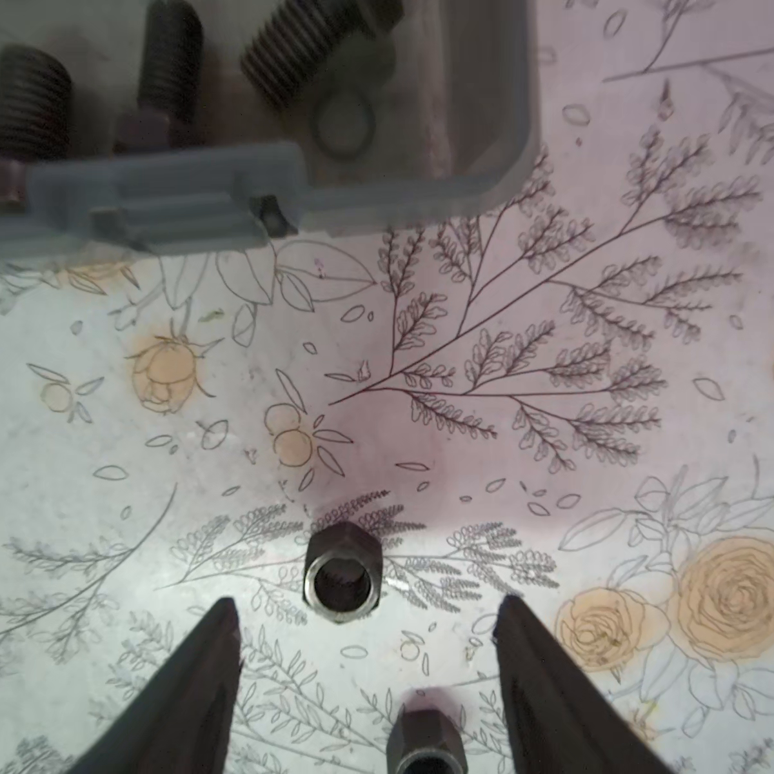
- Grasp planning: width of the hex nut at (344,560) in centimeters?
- 2.0 centimetres
